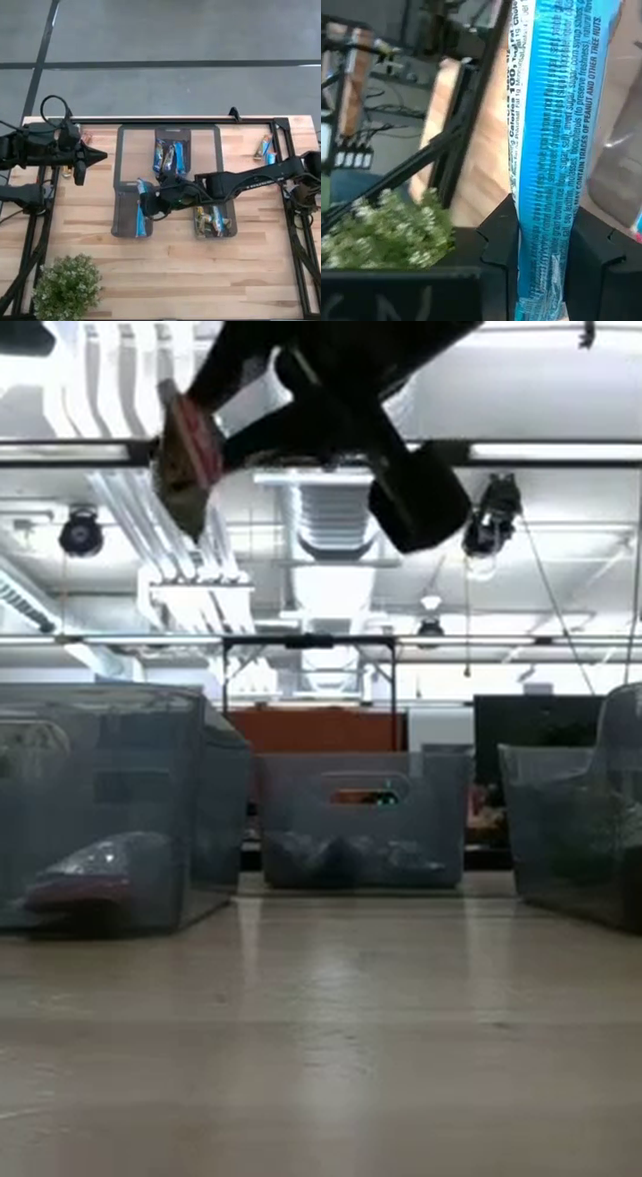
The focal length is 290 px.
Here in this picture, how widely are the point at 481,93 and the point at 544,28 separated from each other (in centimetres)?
41.1

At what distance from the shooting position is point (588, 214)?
3.29 inches

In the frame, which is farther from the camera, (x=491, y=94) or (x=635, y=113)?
(x=491, y=94)

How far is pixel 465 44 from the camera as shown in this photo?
427 millimetres

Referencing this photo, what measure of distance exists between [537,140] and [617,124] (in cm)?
23.7

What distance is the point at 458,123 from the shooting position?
0.482 m

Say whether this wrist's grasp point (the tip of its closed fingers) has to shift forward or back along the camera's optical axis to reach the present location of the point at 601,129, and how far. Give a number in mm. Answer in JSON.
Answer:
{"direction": "forward", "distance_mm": 180}

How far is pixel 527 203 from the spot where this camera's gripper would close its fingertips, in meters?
0.030

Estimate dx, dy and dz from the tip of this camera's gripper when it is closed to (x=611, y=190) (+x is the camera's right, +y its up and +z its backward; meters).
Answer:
(0.107, -0.012, -0.172)

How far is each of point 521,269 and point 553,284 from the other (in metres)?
0.011

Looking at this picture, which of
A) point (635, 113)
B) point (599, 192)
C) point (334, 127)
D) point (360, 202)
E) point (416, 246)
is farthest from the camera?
point (334, 127)

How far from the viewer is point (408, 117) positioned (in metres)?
1.543

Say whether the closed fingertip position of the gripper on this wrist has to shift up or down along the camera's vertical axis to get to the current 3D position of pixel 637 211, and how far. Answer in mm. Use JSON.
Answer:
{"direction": "down", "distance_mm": 30}

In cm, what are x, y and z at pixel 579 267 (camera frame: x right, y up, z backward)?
(2.6, -2.8, -7.4)

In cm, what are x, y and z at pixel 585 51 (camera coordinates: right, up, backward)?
(2.5, 2.6, -6.8)

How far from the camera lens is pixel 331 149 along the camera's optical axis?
1.544m

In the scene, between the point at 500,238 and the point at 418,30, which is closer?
the point at 500,238

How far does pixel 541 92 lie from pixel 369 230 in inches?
11.97

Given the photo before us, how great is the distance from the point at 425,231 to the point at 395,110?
1298 millimetres

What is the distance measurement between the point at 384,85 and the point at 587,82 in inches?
90.74

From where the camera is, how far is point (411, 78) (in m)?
2.413

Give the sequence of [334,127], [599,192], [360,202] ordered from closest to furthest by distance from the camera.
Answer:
[599,192]
[360,202]
[334,127]

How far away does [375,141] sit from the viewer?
1.608 m

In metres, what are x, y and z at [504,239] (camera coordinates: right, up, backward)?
(0.006, -0.019, -0.070)

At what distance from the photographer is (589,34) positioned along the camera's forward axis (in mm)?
68

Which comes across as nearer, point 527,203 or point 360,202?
point 527,203

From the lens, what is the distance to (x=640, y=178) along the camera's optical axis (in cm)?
25.5
